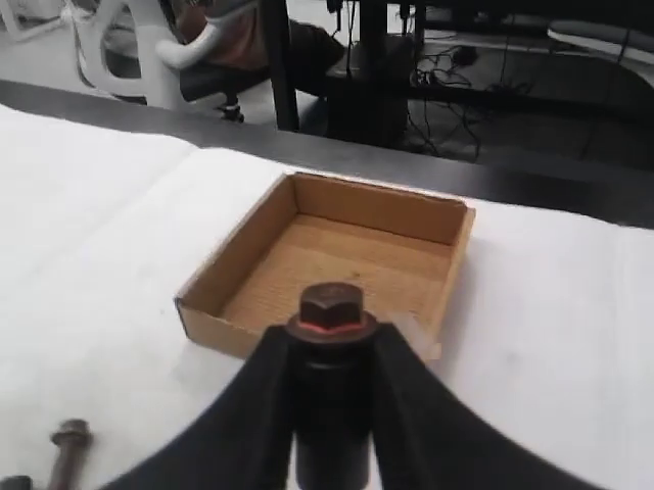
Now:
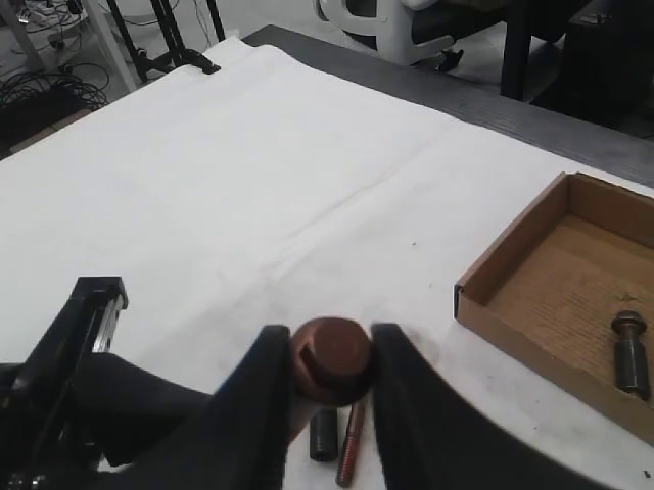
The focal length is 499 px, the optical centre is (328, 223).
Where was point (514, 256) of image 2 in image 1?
[246, 260]
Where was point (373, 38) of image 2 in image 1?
[143, 98]
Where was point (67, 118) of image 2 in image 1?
out of view
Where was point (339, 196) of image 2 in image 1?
[59, 238]
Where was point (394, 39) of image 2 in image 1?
[164, 97]
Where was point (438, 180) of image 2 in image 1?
[175, 203]
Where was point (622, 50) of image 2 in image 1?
[372, 95]
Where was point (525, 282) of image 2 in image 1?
[262, 284]
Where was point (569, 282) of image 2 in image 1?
[303, 274]
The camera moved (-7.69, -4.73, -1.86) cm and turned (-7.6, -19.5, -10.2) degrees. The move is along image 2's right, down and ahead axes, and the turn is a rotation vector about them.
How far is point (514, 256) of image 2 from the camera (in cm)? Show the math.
Match in image 1: (246, 260)
Lens distortion: small
Without the rotation = (246, 260) rotated by (7.6, 19.5, 10.2) degrees = (418, 194)
Shift in x = 418 − 514 = -96 px
Pixels from centre = 418 − 328 = 90 px
Depth = (focal length × move right − pixels from centre × move ahead) / shift = (499 × (-7.69) − 90 × (-1.86)) / (-96) = (-3837.31 − (-167.4)) / (-96) = -3669.91 / (-96) = 38.2 cm
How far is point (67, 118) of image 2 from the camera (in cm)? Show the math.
Match in image 1: out of view, so can't triangulate
Depth by eye ≈ 208.2 cm
